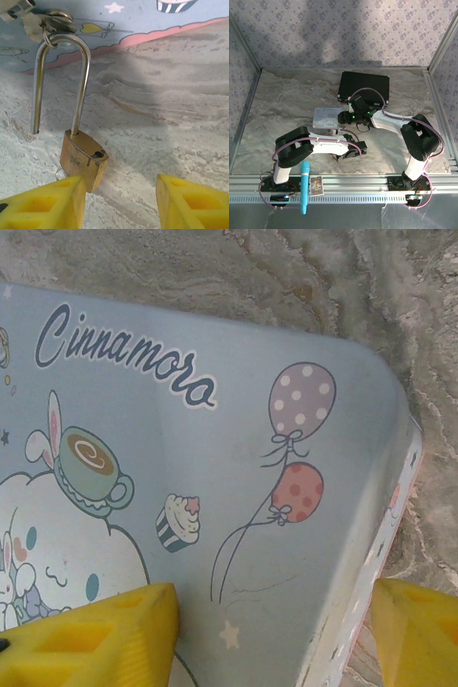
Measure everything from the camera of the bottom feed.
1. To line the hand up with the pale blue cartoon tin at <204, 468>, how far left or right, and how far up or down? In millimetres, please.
left 17; up 31
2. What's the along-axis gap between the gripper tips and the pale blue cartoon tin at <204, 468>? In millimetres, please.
12
